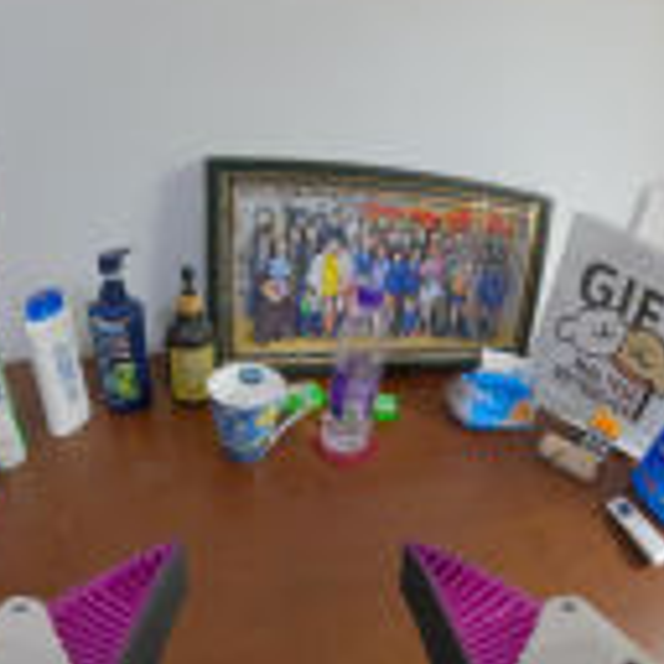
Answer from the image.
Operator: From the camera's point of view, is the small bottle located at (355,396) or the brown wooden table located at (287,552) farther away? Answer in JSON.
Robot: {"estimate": "small bottle"}
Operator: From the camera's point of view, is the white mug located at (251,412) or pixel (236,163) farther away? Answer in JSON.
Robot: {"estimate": "pixel (236,163)"}
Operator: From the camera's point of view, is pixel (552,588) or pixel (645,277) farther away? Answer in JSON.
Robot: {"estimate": "pixel (645,277)"}
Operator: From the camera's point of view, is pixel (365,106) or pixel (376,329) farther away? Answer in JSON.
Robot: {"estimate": "pixel (365,106)"}
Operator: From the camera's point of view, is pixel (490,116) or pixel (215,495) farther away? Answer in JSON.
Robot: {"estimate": "pixel (490,116)"}
